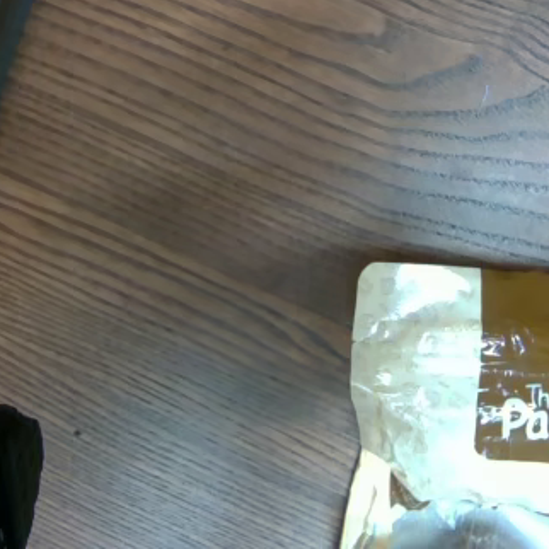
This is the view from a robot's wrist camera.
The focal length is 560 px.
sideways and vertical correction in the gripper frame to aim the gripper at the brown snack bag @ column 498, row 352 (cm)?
Right by 7.1 centimetres, down by 4.4 centimetres.
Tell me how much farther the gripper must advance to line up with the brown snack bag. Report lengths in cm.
8.2 centimetres.
